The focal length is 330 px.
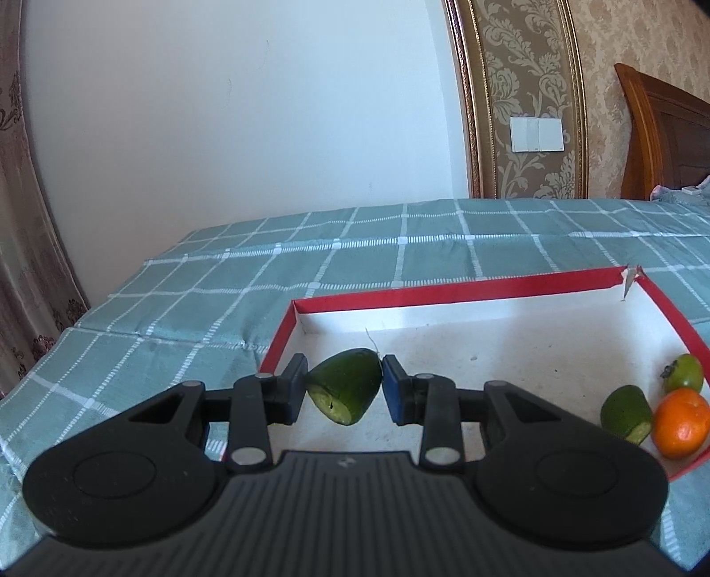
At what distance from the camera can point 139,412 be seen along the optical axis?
72 millimetres

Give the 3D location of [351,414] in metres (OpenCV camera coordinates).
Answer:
(0.002, 0.053, 0.124)

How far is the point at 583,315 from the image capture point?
9.02 inches

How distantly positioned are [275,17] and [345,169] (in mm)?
437

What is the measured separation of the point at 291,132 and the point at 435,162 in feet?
1.201

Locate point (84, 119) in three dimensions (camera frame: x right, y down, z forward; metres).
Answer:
(-0.734, -0.454, 0.624)

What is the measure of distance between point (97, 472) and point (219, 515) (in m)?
0.028

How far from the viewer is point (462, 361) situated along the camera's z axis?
8.71 inches

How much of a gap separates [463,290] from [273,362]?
15.6 centimetres

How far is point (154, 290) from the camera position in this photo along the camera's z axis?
42.9 centimetres

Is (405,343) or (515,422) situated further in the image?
(405,343)

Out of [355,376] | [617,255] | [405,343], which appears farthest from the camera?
[617,255]

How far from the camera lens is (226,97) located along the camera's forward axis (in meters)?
0.674

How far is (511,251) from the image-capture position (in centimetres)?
35.8

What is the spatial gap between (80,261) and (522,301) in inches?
45.09

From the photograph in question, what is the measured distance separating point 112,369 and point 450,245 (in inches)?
16.57

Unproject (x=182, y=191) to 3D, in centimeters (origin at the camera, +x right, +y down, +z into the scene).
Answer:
(-42.5, -23.1, 76.5)

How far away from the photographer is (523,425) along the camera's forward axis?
6.6 centimetres

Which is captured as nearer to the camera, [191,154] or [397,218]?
[397,218]

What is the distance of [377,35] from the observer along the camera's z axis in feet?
2.067

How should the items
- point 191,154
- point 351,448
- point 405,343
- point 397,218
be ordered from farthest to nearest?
point 191,154 → point 397,218 → point 405,343 → point 351,448

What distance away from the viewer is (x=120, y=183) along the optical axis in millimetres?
727
